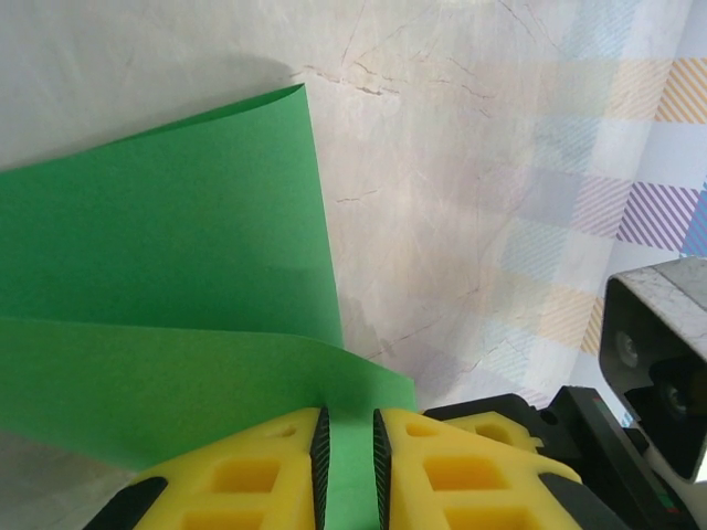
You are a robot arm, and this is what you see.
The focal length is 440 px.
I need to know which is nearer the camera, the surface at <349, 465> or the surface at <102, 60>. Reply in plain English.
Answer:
Of the surface at <349, 465> and the surface at <102, 60>, the camera is closer to the surface at <102, 60>.
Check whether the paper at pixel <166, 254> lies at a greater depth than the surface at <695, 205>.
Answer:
Nope.
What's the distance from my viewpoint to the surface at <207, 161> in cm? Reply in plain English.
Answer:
Looking through the camera, the surface at <207, 161> is about 7.3 centimetres away.
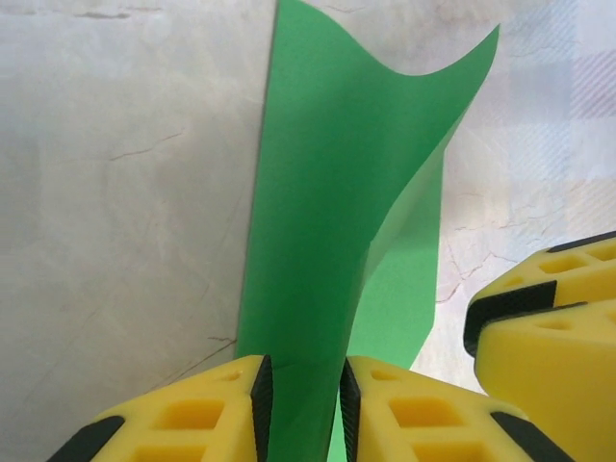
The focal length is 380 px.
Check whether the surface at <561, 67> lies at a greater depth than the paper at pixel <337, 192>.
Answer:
Yep.
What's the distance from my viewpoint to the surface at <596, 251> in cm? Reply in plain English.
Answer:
Looking through the camera, the surface at <596, 251> is about 10.5 centimetres away.
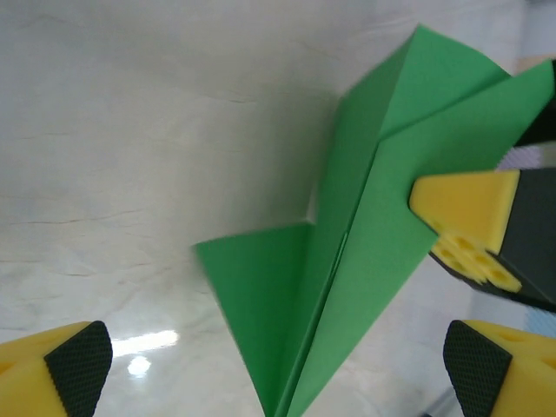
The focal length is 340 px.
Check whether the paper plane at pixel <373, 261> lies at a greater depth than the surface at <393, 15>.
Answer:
Nope.
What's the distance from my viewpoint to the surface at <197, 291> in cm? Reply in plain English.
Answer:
Looking through the camera, the surface at <197, 291> is about 18.8 centimetres away.
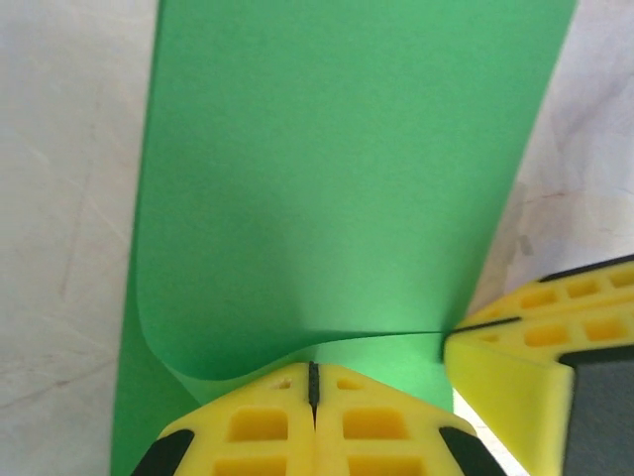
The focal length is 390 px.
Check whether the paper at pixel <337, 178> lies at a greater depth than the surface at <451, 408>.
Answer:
Nope.
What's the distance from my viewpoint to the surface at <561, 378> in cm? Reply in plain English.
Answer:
Looking through the camera, the surface at <561, 378> is about 8.3 centimetres away.
